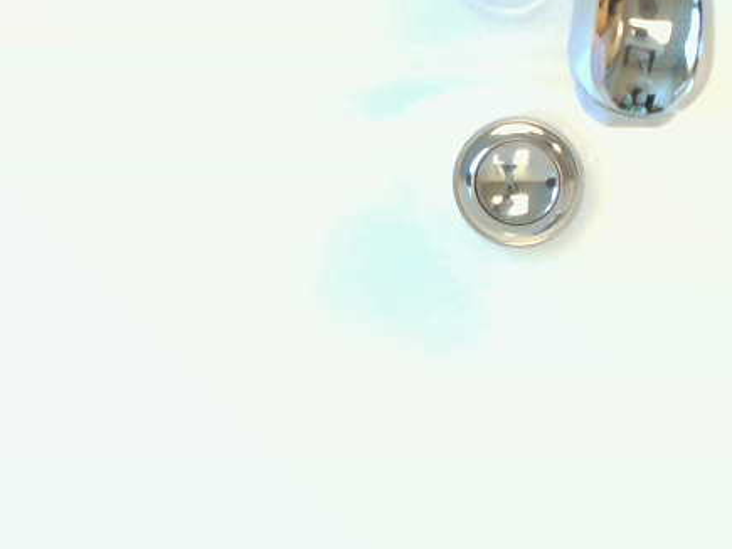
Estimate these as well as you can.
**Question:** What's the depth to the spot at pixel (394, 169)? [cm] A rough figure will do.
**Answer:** 52 centimetres.

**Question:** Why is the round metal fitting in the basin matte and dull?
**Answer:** The round metal fitting is not matte and dull; it is shiny and reflective.

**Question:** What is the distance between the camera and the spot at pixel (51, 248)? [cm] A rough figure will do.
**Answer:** 52 centimetres.

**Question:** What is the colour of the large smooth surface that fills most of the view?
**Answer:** White

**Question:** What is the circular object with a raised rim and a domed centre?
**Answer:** A sink drain stopper

